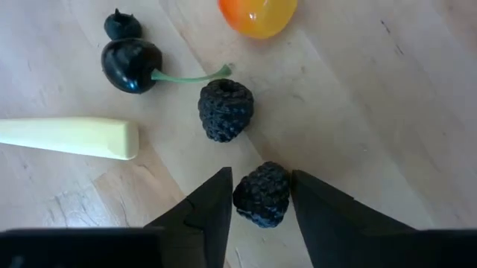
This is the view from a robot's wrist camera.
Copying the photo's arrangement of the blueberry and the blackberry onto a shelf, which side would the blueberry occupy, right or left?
left

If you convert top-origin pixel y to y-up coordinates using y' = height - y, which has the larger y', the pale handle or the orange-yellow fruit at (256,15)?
the orange-yellow fruit

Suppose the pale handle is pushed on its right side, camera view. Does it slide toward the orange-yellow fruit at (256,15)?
no

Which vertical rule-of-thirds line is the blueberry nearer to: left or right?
left

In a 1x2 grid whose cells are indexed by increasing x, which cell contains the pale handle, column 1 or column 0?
column 0

